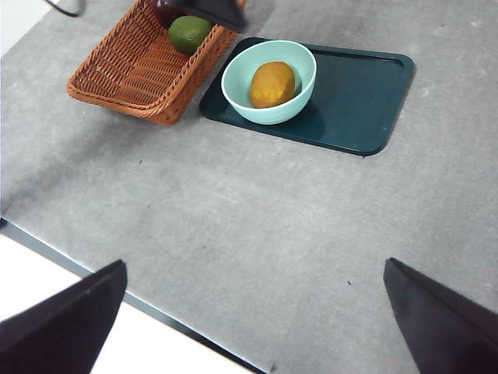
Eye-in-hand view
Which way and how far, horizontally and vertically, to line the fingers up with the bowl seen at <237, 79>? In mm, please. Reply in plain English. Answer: Aligning the claw with the bowl seen at <237, 79> in the end effector's frame takes 24 millimeters left and 35 millimeters up.
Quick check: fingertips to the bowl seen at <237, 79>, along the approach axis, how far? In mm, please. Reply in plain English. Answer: The forward offset of the bowl seen at <237, 79> from the gripper's fingertips along the approach axis is 388 millimeters.
